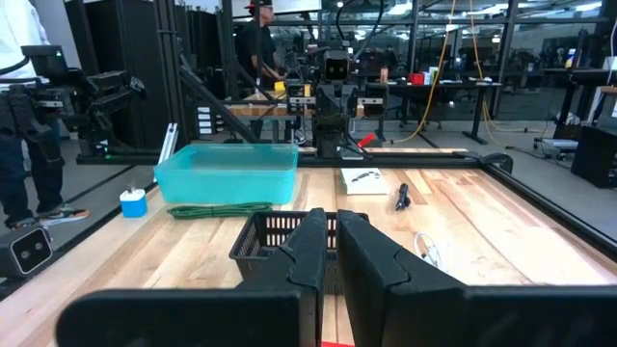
Give me the depth of point column 549, row 128.
Options: 8.7 metres | 4.1 metres
4.1 metres

Tell me how far it is between point column 586, row 93 and point column 504, row 236.
Options: 4.1 metres | 6.7 metres
4.1 metres

What's the depth of point column 504, row 236 in this frame?
Options: 1.1 metres | 1.6 metres | 0.5 metres | 0.7 metres
0.5 metres

